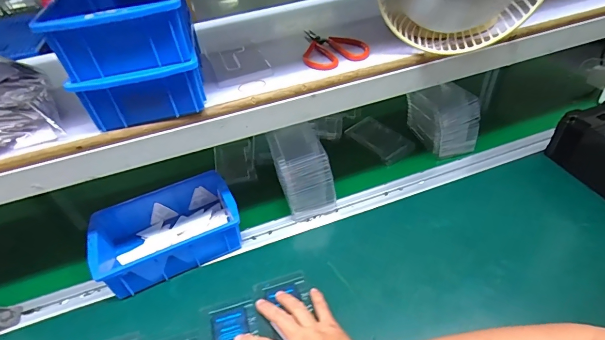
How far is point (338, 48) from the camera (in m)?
0.512
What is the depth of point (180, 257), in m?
0.518
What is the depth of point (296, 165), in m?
0.544
